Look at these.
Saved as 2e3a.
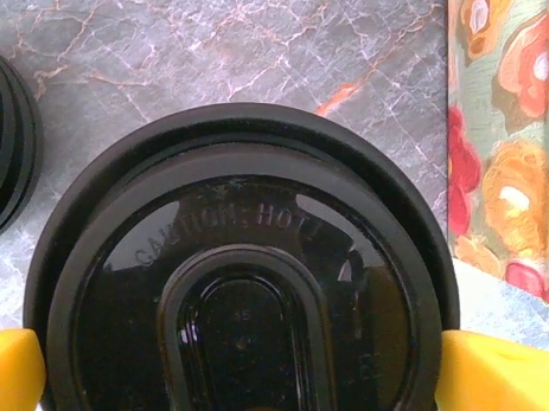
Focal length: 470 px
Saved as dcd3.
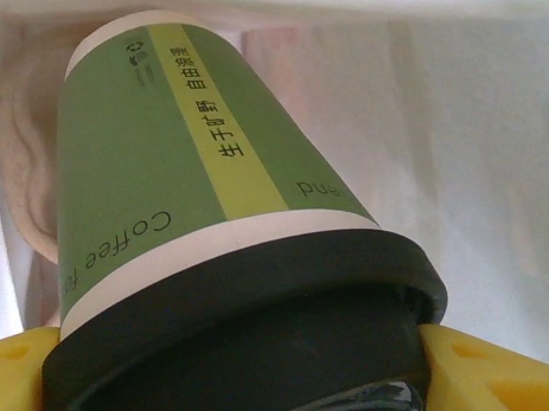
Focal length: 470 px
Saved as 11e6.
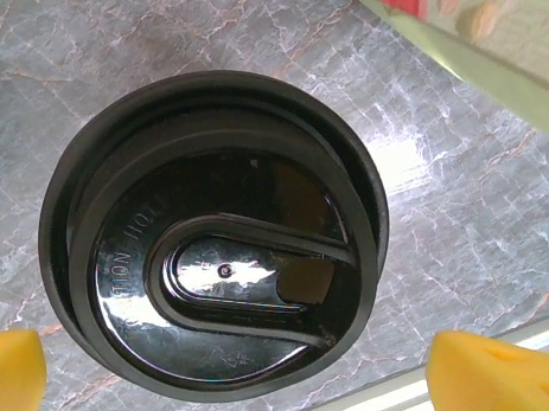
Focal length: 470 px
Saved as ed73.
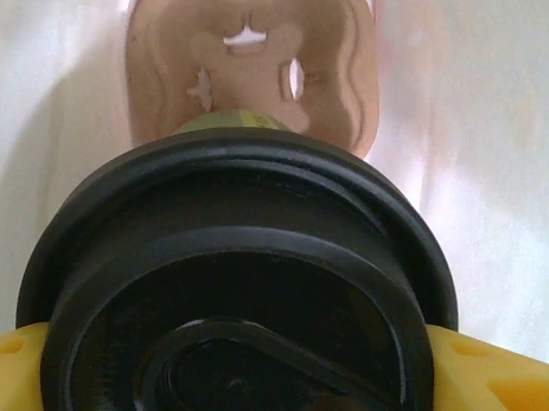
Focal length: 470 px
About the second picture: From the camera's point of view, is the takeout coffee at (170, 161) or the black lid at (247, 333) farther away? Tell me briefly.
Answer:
It's the takeout coffee.
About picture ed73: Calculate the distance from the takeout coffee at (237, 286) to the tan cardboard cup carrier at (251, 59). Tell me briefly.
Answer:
Straight line: 0.127 m.
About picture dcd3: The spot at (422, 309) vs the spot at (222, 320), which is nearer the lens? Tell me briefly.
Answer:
That would be the spot at (222, 320).
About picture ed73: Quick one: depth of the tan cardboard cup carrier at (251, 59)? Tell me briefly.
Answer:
It's roughly 0.182 m from the lens.
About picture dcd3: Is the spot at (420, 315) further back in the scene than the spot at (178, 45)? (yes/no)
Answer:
no
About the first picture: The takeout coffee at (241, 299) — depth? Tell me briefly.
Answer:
It's roughly 0.085 m from the lens.
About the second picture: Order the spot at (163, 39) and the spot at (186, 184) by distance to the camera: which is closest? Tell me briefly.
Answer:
Closer: the spot at (186, 184)
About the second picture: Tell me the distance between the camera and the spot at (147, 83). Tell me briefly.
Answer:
It's roughly 0.110 m from the lens.
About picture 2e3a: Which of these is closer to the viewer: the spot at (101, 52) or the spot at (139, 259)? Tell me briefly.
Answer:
The spot at (139, 259) is closest.
